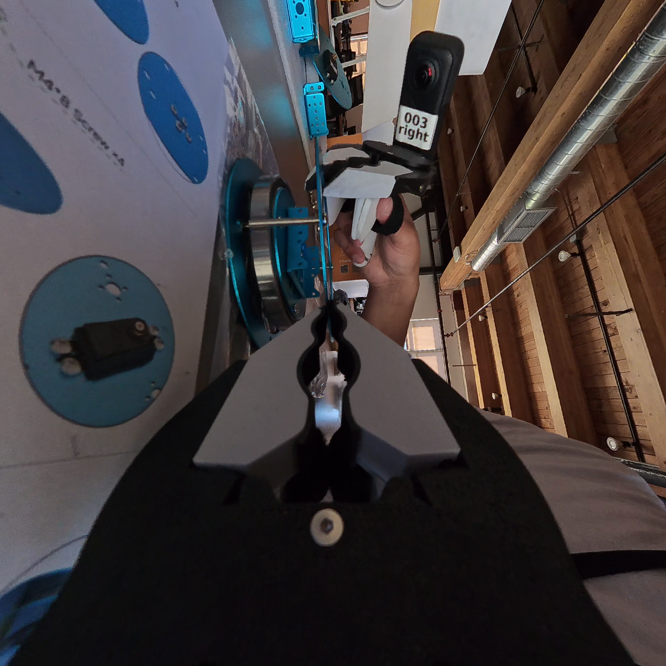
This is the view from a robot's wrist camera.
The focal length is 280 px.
delta depth pixel (586, 483) vs pixel (304, 390)? Tell me briefly.

Around 17.5 cm, I think.

Kindly provide the distance between pixel (547, 268) and pixel (396, 266). Tell me briefly.

About 450.8 cm apart.

Give me the depth of pixel (546, 37). Tell me briefly.

About 318.9 cm.

